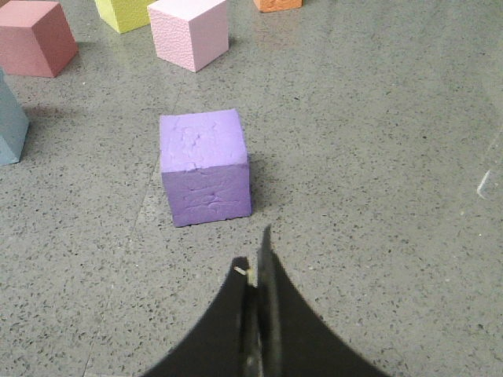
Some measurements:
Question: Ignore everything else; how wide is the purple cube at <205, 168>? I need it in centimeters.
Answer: 5.7

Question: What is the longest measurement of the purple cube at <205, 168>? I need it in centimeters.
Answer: 8.1

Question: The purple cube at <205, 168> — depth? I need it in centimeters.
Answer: 25.3

